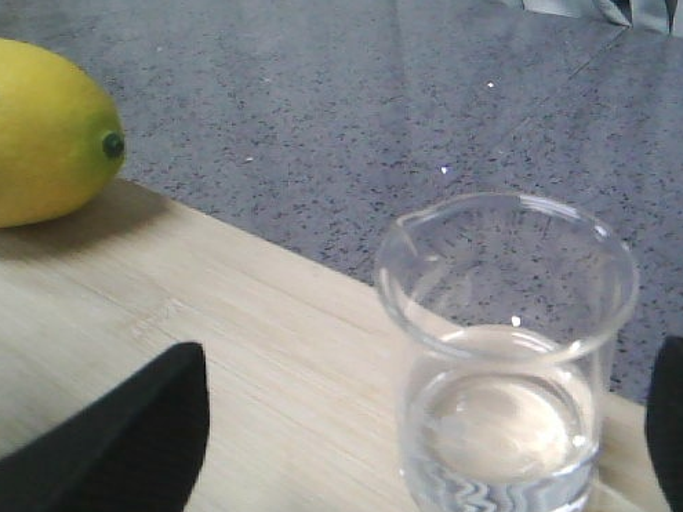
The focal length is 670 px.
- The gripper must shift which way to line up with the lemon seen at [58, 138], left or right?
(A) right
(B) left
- (B) left
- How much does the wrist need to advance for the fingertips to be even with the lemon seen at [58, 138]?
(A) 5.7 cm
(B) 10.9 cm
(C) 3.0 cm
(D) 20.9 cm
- (B) 10.9 cm
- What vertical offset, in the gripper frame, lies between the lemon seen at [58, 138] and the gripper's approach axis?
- up by 1.5 cm
